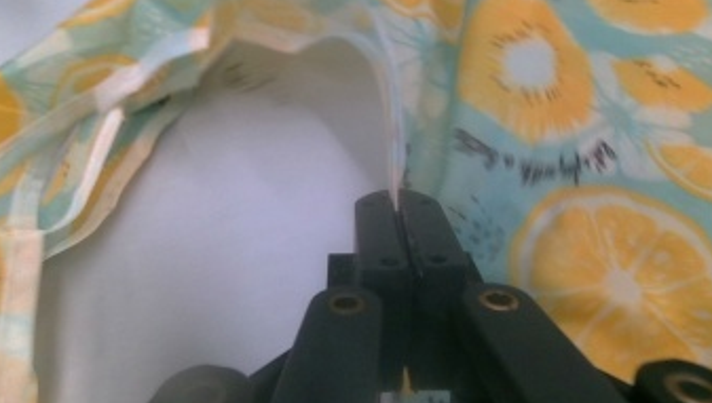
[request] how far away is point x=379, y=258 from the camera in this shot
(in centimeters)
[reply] 8 centimeters
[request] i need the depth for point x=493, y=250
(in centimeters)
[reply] 11 centimeters
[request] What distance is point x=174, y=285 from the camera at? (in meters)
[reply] 0.12 meters
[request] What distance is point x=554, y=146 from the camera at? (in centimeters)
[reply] 13 centimeters
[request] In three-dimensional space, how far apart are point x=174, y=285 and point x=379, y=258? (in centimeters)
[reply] 6 centimeters
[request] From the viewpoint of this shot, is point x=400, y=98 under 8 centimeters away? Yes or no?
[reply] no
